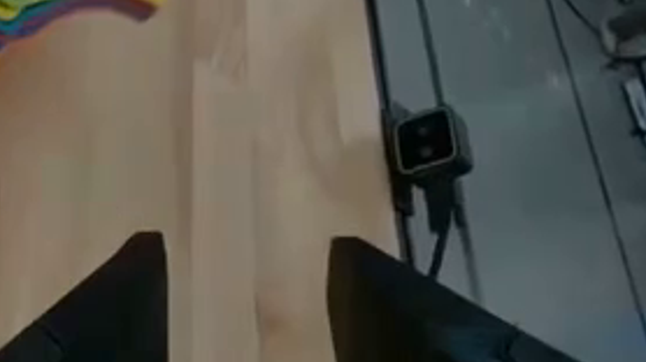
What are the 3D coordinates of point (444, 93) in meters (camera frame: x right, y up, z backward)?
(0.466, 0.348, -3.086)

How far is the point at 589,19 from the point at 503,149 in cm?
225.1

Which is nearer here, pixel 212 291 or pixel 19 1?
pixel 19 1

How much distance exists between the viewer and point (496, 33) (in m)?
3.828

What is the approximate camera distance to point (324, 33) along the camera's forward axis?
0.563 metres

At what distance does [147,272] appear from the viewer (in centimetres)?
8.8

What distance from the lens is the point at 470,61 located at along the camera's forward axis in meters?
3.410

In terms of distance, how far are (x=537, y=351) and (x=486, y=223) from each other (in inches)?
115.20

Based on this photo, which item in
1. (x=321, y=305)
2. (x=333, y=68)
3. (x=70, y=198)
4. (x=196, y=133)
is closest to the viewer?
(x=70, y=198)

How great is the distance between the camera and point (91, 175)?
0.334 metres

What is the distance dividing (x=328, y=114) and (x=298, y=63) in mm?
41

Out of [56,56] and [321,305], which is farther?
[321,305]

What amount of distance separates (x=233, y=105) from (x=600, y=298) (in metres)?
3.439

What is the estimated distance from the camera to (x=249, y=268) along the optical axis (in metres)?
0.402

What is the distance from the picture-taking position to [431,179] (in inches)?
21.47

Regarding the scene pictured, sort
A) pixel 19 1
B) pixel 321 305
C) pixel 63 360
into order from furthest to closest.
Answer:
1. pixel 321 305
2. pixel 19 1
3. pixel 63 360

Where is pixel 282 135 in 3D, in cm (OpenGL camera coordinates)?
(-2.7, 2.8, -47.0)

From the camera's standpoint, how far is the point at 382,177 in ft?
1.817

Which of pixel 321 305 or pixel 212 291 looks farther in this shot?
pixel 321 305

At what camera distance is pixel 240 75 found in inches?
17.97

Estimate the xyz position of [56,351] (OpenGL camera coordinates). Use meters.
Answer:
(-0.024, -0.016, -0.066)

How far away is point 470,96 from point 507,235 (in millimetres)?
602

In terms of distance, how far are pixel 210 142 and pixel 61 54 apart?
0.100 meters
